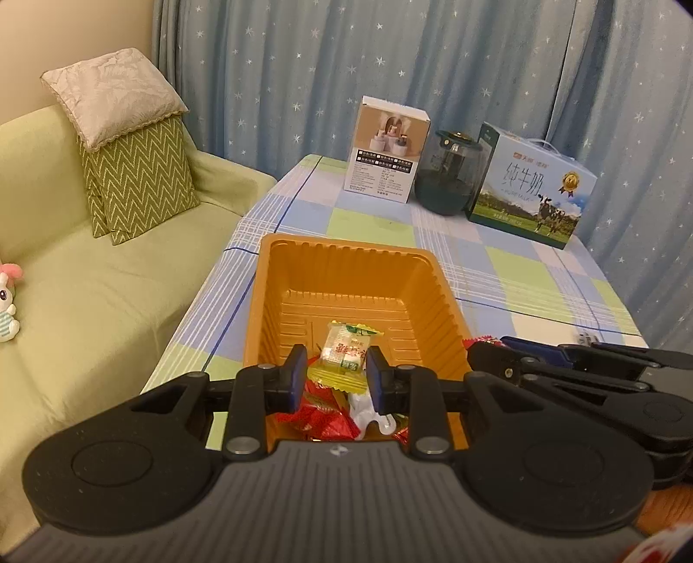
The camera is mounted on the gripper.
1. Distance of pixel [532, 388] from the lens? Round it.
The camera is 11 cm from pixel [532, 388].
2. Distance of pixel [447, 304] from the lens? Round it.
The camera is 34 cm from pixel [447, 304].
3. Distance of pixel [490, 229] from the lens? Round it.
The camera is 64 cm from pixel [490, 229].
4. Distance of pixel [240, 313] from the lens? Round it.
The camera is 36 cm from pixel [240, 313].
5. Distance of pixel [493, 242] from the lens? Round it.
The camera is 59 cm from pixel [493, 242].
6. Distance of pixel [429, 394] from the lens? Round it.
The camera is 8 cm from pixel [429, 394].
